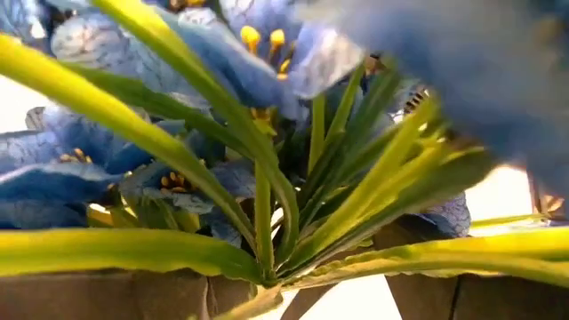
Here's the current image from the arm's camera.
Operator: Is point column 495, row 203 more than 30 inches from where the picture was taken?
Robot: No
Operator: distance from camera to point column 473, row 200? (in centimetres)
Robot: 32.4 centimetres
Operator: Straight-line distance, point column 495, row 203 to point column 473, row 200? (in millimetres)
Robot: 25 millimetres
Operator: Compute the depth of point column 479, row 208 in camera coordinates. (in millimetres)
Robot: 320 millimetres
